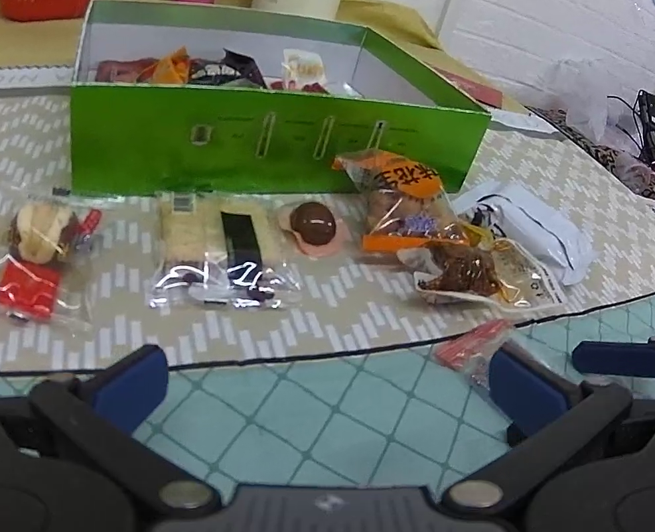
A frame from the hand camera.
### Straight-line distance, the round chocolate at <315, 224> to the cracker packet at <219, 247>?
63 millimetres.

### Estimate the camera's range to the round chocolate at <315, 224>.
273 millimetres.

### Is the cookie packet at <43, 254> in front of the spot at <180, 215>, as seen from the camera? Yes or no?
Yes.

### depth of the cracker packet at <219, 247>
230 millimetres.

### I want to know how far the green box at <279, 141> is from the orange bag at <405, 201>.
80 millimetres.

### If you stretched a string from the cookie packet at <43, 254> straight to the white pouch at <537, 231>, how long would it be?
289 millimetres.

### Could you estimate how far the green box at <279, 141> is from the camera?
279 millimetres.

